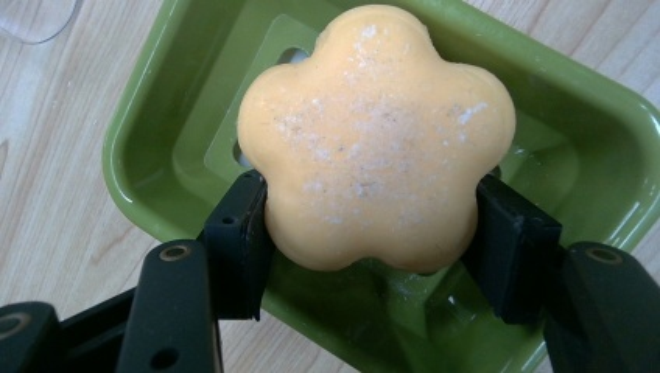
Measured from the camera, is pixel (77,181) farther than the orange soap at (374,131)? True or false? True.
